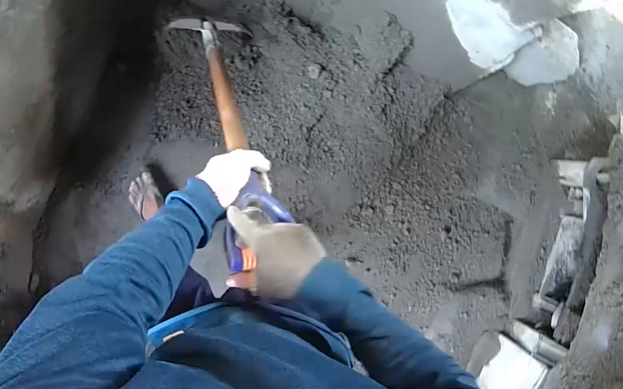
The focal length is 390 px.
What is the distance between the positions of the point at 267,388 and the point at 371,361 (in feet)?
0.711

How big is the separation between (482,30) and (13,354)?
1200 millimetres

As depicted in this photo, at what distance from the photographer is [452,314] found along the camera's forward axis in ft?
4.782

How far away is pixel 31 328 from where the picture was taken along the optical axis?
9.86 inches

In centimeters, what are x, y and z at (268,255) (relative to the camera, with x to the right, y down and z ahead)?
(-5.3, 7.7, 47.4)

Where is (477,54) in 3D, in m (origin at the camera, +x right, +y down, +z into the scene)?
(0.535, -0.427, 1.074)

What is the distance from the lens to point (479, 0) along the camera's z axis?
0.831m

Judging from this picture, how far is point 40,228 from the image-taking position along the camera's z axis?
1.123 meters

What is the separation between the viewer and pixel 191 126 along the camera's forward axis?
4.048 ft

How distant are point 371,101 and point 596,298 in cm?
90.3

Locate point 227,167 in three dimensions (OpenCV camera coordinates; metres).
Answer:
(-0.125, -0.041, 0.564)

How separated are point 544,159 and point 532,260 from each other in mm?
424

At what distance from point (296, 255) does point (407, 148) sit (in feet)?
3.313

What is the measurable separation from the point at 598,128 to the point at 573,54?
0.663 m

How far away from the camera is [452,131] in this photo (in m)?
1.475

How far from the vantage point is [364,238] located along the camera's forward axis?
4.740ft

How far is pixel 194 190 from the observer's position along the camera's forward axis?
517mm

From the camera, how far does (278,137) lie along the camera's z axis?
50.60 inches
